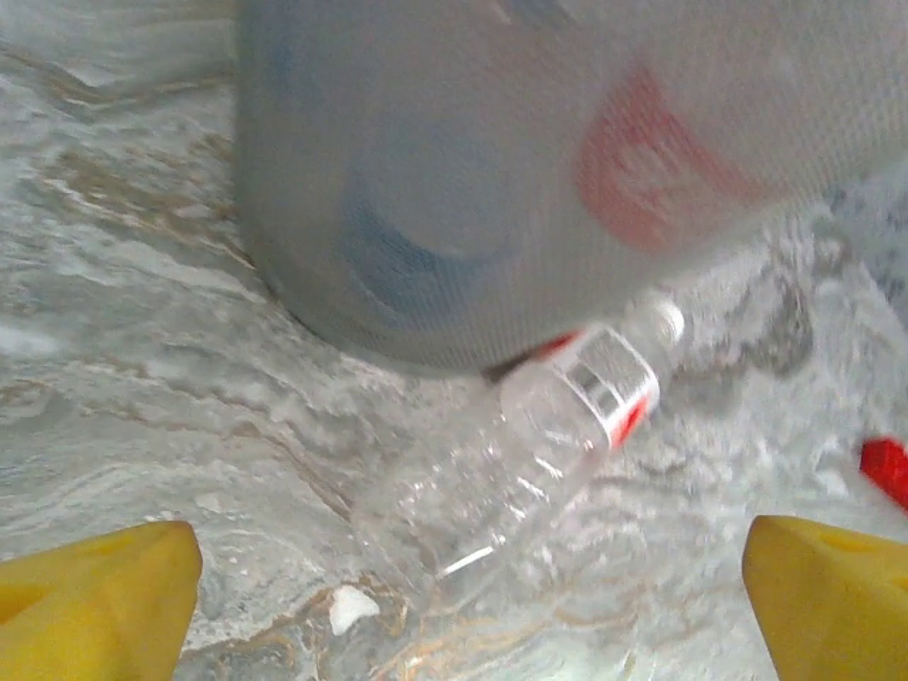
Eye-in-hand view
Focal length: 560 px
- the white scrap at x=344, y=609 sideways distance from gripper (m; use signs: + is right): -0.053
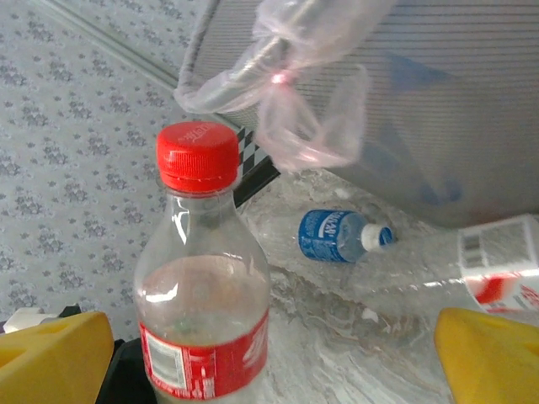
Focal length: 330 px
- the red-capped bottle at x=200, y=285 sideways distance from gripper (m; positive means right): -0.029
